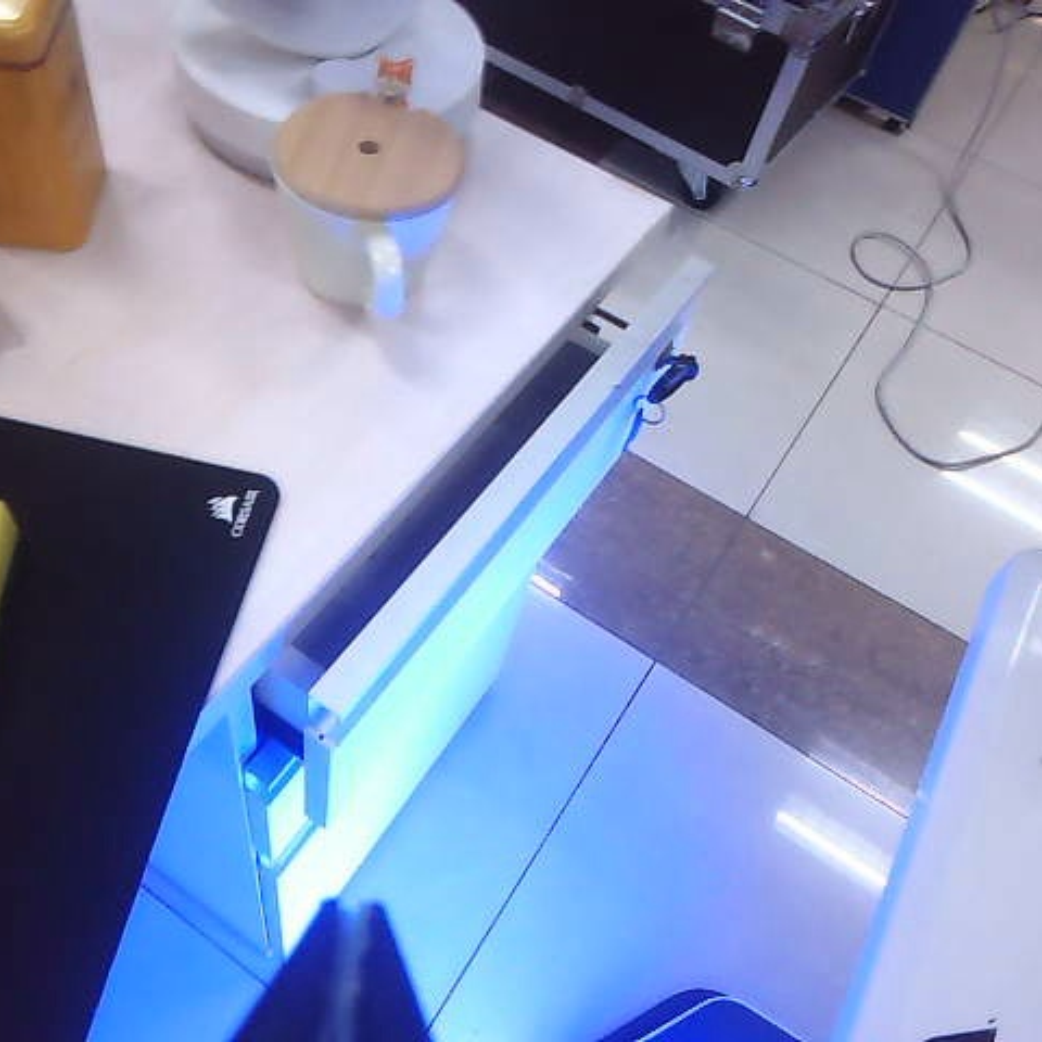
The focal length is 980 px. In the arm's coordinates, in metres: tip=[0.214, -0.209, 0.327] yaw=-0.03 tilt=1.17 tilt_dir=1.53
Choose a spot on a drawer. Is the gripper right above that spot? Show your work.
Drawer: at (476, 565)
Going straight down, the gripper lands: below the image
Gap right in the image: about 0.033 m
Gap up in the image: about 0.268 m
Image right, in the arm's axes = (cos(yaw), sin(yaw)) = (cos(-0.03), sin(-0.03)) = (1.000, -0.030)
Image up, in the arm's axes = (-sin(yaw), cos(yaw)) = (0.030, 1.000)
Move = gap right * image right + gap up * image up = 0.033 * (1.000, -0.030) + 0.268 * (0.030, 1.000) = (0.041, 0.267) m
New position = tip + move = (0.214, -0.209) + (0.041, 0.267) = (0.255, 0.058) m
Distance to move = sqrt(0.041^2 + 0.267^2) = 0.270 m
Lined up (within 0.02 m)? 0.270 >= 0.02, so no
